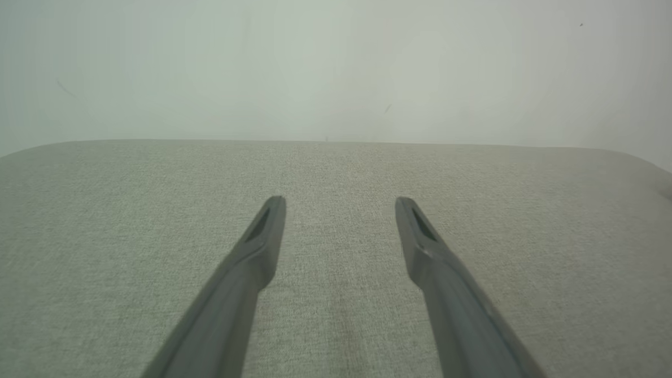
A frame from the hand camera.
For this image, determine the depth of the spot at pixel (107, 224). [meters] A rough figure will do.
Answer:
0.20
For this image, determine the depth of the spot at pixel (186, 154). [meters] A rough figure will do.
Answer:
0.31
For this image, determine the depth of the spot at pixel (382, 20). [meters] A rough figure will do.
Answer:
0.48
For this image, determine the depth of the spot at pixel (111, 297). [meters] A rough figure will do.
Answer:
0.15
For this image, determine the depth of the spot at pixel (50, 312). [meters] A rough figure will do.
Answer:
0.14
